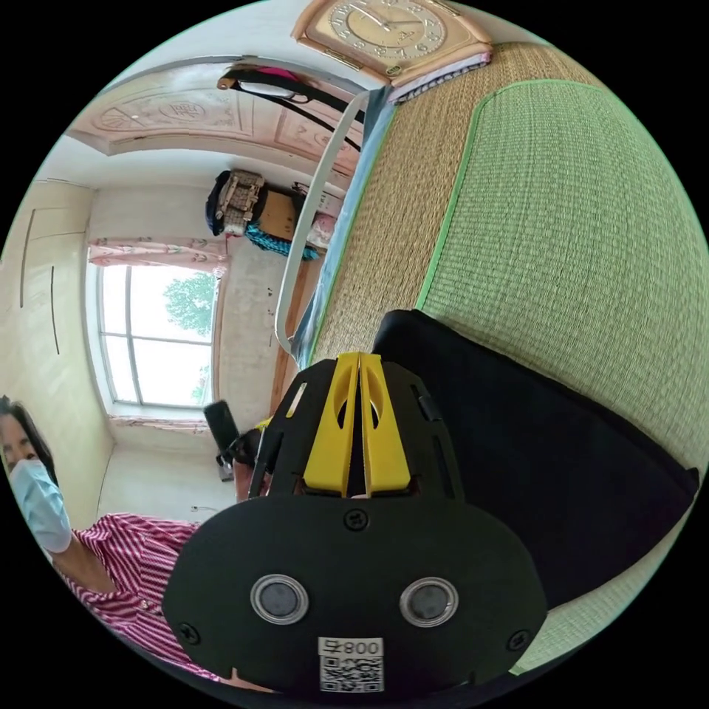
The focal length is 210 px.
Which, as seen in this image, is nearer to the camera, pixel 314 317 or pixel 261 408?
pixel 314 317

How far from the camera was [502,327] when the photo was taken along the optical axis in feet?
0.811

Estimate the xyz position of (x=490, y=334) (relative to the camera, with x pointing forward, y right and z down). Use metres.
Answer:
(0.263, 0.186, -0.036)

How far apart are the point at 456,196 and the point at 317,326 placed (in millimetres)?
585

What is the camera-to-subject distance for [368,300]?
51.3 centimetres

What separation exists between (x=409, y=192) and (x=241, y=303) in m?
3.516

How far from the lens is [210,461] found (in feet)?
12.481

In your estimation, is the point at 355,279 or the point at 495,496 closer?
the point at 495,496

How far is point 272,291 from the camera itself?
3283 mm

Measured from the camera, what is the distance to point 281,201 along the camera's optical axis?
77.63 inches

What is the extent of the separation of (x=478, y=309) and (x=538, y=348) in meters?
0.105

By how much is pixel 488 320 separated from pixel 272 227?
2.653 m

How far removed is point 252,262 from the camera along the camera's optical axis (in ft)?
9.457

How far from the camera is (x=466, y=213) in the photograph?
29.1 cm

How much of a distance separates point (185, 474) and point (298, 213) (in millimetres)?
5278

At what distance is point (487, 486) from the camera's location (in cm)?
21.1

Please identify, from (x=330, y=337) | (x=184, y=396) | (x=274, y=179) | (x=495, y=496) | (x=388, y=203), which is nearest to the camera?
(x=495, y=496)

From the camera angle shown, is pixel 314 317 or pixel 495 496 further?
pixel 314 317

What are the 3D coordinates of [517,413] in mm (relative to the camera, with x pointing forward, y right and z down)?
(201, 187, 63)

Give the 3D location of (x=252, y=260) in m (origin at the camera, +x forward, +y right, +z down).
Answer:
(2.854, -1.694, -1.580)

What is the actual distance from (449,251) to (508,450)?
0.328 meters

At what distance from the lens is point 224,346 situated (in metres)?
3.394

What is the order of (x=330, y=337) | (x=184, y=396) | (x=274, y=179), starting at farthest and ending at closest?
1. (x=184, y=396)
2. (x=274, y=179)
3. (x=330, y=337)
